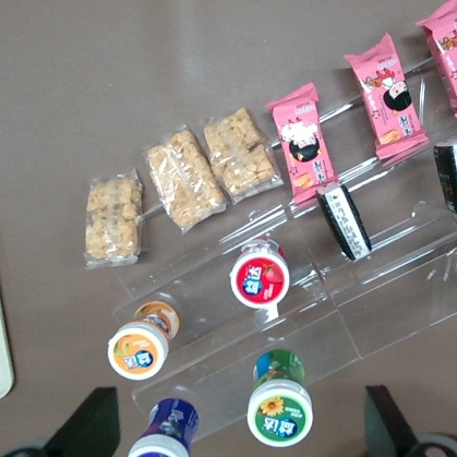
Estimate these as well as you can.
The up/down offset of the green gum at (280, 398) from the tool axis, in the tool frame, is 0.096 m down.
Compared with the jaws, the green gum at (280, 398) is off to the right.
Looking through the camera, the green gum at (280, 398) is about 0.346 m away.
